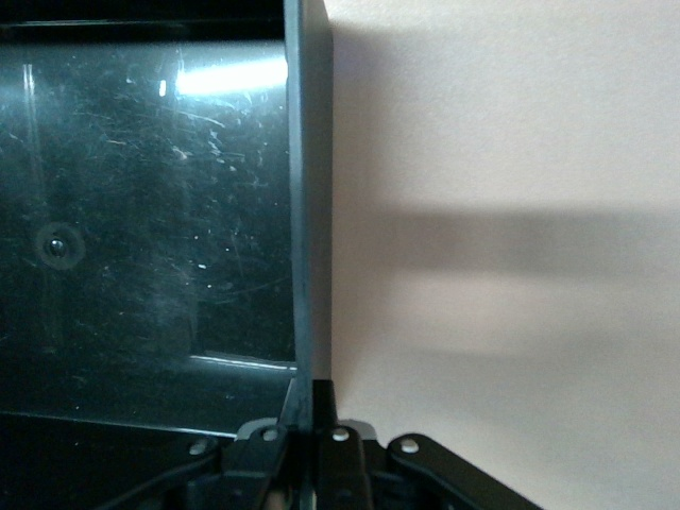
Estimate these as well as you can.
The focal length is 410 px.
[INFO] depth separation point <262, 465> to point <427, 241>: 3.6 in
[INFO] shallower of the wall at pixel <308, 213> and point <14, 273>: The wall at pixel <308, 213>
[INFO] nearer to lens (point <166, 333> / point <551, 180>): Point <551, 180>
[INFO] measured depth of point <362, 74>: 7.1 in
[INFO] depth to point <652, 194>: 6.6 in
